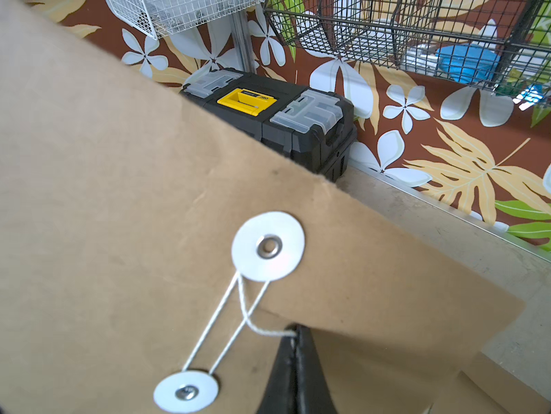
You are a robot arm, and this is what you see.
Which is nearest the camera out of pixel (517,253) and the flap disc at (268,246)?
The flap disc at (268,246).
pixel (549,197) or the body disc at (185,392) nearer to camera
The body disc at (185,392).
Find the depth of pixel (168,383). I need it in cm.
Approx. 8.9 cm.
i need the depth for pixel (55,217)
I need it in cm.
Approx. 6.7 cm.
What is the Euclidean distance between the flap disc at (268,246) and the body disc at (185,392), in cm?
Approx. 6.4 cm.
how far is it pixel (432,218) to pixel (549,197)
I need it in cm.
Approx. 17.9 cm.
